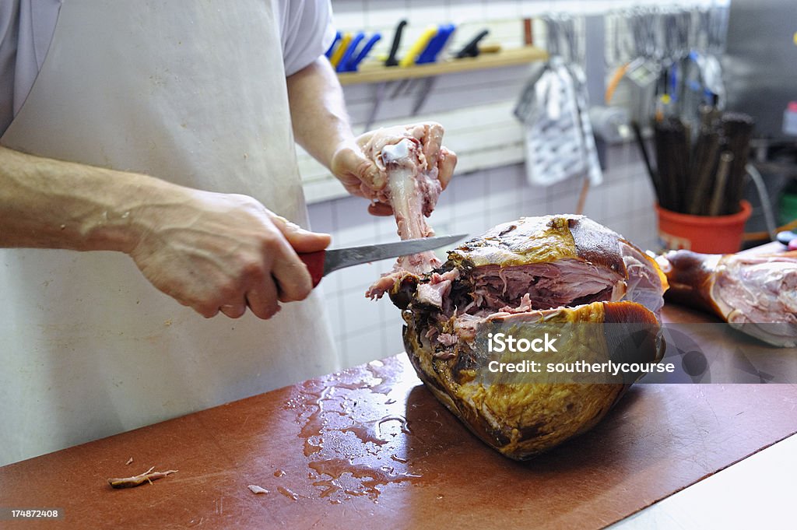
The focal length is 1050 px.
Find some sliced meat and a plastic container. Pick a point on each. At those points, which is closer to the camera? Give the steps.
Sliced meat: at (518, 301), depth ≈ 127.5 cm
Plastic container: at (702, 230), depth ≈ 209.0 cm
Depths: 127.5 < 209.0
Closer to the camera: sliced meat
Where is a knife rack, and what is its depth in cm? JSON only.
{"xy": [443, 67], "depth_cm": 206.5}
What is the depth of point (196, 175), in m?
1.35
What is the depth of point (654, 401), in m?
1.29
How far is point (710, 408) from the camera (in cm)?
127.1
